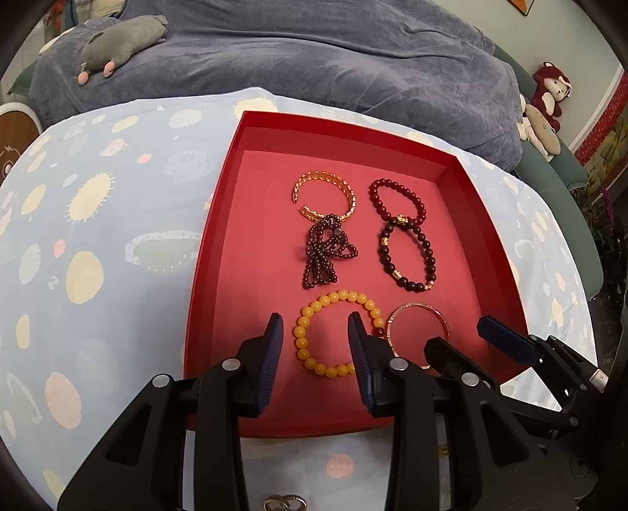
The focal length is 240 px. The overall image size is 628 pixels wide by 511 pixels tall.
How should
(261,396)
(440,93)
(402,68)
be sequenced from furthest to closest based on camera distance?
(402,68)
(440,93)
(261,396)

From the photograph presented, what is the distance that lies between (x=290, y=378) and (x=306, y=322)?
0.039m

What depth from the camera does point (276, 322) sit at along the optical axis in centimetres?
11.0

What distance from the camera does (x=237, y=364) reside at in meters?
0.077

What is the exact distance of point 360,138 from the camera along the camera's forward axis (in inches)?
8.80

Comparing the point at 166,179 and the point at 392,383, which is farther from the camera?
the point at 166,179

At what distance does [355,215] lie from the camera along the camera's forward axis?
215 millimetres

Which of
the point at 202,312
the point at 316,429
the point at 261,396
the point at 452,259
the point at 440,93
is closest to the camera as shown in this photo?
the point at 261,396

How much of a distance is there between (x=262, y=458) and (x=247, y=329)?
0.087m

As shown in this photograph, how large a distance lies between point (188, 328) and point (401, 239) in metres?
0.188

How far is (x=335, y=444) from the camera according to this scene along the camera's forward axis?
12.1cm

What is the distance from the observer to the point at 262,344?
0.305ft

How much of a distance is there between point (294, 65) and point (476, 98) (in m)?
0.845

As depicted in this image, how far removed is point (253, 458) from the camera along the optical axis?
0.106m

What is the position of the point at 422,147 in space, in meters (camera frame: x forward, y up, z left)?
(0.231, 0.119, -0.120)

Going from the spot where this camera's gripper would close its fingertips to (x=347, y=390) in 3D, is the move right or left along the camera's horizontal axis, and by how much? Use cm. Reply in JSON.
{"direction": "right", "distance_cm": 2.2}

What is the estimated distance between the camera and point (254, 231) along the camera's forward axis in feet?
0.601

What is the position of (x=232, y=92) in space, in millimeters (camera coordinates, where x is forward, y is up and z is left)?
(575, 490, 247)

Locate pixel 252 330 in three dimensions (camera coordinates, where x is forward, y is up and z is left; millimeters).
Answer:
(147, -48, 40)

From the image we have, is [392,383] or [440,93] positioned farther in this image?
[440,93]

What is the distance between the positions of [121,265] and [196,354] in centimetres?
10.8

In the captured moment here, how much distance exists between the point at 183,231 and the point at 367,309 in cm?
15.4

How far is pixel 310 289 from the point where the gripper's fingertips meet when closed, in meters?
0.041

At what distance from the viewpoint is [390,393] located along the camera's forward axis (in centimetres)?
6.7

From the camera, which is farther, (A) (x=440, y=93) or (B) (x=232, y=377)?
(A) (x=440, y=93)

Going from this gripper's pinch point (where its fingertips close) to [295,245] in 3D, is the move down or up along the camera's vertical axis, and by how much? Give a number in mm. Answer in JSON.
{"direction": "up", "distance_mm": 42}

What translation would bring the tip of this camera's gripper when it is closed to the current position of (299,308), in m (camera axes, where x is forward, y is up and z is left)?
(0.031, -0.001, 0.010)
